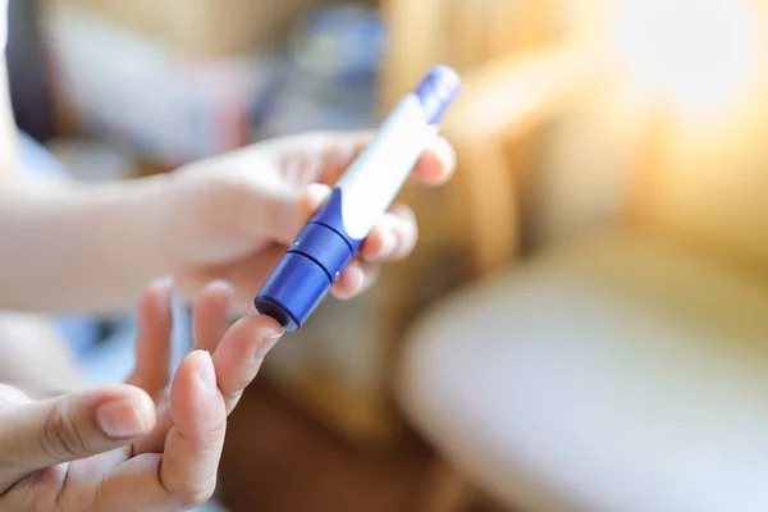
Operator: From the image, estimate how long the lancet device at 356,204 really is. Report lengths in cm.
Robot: 9.5
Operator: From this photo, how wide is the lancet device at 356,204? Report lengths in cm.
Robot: 1.6
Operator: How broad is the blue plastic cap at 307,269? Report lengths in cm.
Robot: 1.6
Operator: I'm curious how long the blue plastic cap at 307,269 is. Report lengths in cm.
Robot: 4.2
